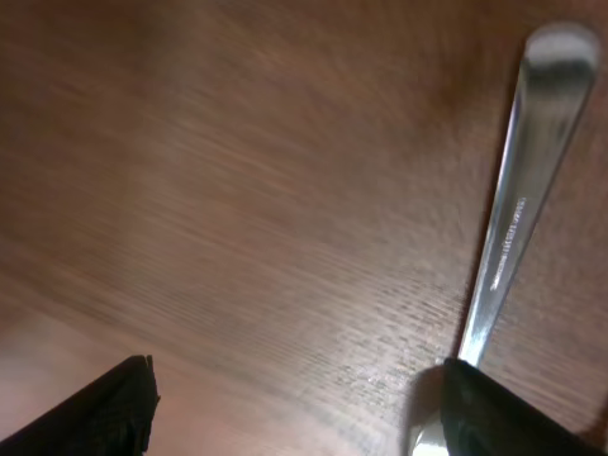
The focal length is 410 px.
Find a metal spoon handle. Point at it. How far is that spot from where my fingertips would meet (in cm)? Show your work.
Where the fingertips would meet: pixel (291, 377), depth ≈ 9.5 cm
Metal spoon handle: pixel (563, 51), depth ≈ 11.1 cm
Forward = object depth - fingertip depth = 11.1 - 9.5 = 1.6 cm
Right of the fingertips ≈ 7.4 cm
Down from the fingertips ≈ -8.3 cm
Straight-line distance = √(forward² + right² + down²) = √(1.6² + 7.4² + (-8.3)²) = 11.2 cm
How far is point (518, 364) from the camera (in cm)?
14.8
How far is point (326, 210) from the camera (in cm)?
14.1
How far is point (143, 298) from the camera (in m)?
0.170
